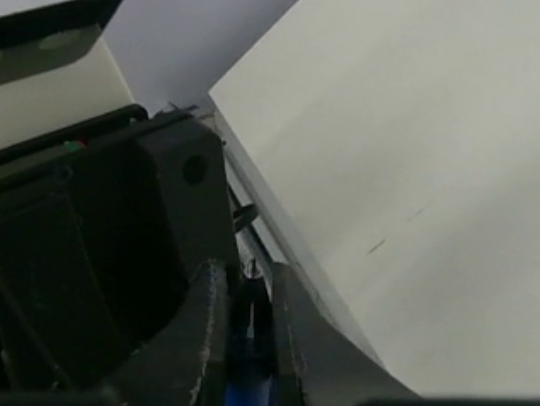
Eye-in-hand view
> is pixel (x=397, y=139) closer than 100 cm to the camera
Yes
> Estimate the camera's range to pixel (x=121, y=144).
16.8 cm
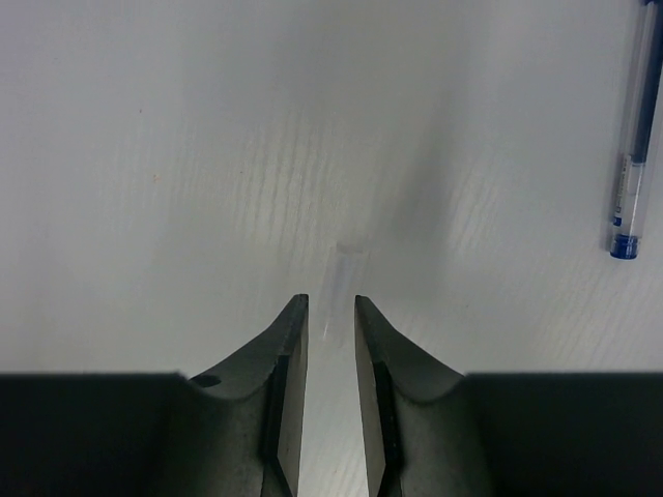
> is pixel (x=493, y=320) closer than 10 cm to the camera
No
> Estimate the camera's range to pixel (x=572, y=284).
15.8 cm
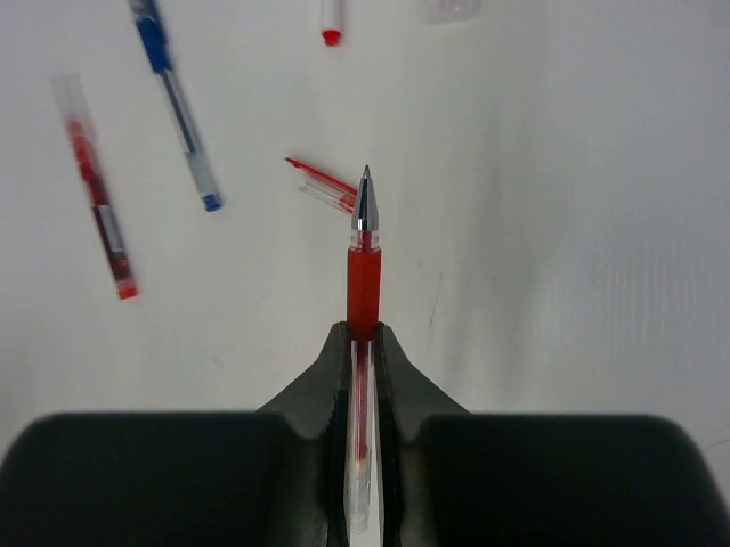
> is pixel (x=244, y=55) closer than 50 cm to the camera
Yes
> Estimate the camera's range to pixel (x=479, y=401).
22.5 cm
